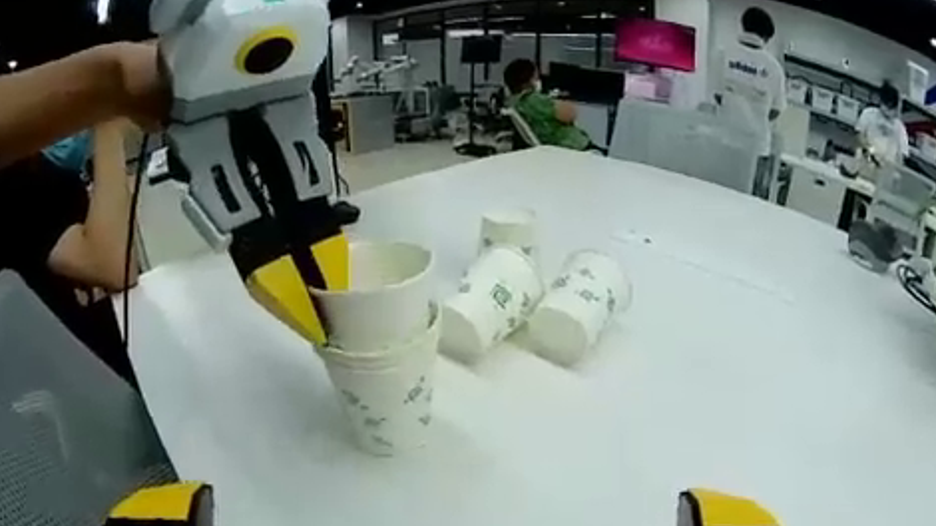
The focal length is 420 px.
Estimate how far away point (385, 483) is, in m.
0.234
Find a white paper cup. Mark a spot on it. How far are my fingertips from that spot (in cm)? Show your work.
Where the fingertips would meet: at (476, 461), depth ≈ 12.8 cm
White paper cup: at (381, 311), depth ≈ 19.2 cm
Ahead = object depth - fingertip depth = 19.2 - 12.8 = 6.4 cm
Right of the fingertips ≈ -3.9 cm
Down from the fingertips ≈ -4.6 cm
Straight-line distance = √(ahead² + right² + down²) = √(6.4² + (-3.9)² + (-4.6)²) = 8.8 cm
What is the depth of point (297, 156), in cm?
20.0
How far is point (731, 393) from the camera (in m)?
0.282
